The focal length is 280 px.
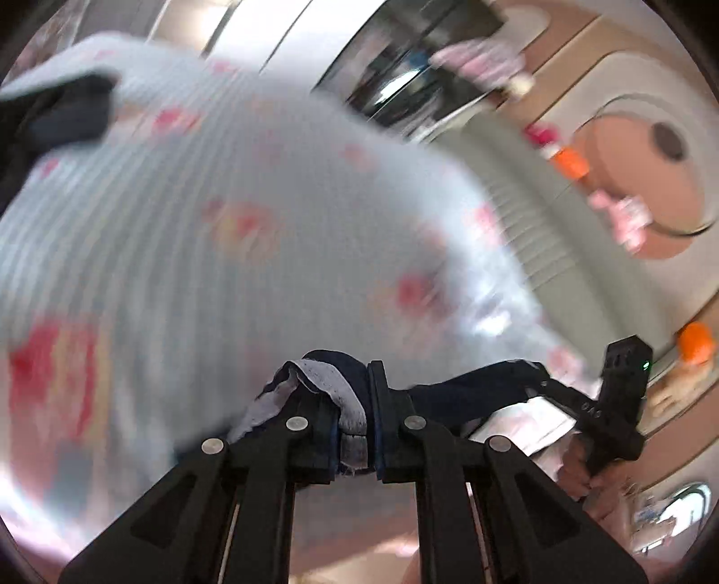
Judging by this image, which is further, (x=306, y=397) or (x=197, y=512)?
(x=306, y=397)

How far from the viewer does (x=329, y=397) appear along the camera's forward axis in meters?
0.090

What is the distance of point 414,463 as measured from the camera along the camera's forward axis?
0.062 m

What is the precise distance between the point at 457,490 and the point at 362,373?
0.202 ft

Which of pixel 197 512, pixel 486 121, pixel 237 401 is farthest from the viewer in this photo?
pixel 486 121

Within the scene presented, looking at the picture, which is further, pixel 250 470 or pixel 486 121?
pixel 486 121

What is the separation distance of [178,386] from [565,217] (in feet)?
5.228

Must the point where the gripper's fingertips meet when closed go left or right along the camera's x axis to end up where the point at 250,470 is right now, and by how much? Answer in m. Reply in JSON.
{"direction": "left", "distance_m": 0.024}

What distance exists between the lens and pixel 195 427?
0.413 ft

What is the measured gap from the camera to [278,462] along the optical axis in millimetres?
58

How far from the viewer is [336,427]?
79 millimetres

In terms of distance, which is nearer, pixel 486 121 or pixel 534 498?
pixel 534 498

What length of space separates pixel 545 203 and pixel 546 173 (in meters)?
0.204

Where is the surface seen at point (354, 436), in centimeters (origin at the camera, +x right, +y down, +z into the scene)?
(0.0, 4.5, 8.2)

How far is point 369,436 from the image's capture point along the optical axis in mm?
82

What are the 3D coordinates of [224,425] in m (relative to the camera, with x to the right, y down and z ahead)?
(-0.075, 0.074, 0.136)

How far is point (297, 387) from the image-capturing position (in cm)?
10.3

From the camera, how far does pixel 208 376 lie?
14.9cm

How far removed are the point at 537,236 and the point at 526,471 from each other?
4.654 ft

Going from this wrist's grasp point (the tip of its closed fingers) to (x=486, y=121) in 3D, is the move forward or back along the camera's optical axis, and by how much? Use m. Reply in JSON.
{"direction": "forward", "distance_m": 1.239}

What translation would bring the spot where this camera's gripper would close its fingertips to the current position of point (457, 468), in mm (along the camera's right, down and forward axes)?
(25, 6, -77)

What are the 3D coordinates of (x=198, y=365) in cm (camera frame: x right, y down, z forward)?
(-9.6, 4.2, 15.0)

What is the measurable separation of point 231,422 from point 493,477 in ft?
0.460

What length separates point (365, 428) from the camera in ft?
0.271

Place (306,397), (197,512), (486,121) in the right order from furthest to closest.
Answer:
(486,121), (306,397), (197,512)

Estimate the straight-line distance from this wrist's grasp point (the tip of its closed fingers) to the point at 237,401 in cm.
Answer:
7.8

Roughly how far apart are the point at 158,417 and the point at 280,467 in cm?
11.6
